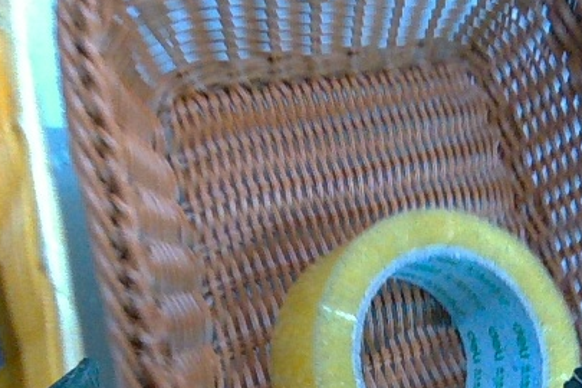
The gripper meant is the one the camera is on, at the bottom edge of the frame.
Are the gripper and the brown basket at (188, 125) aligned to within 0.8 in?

no

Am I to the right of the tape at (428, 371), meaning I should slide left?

no

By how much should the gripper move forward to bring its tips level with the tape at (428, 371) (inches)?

4.7 in

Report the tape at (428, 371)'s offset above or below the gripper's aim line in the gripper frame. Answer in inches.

down 3.9 in

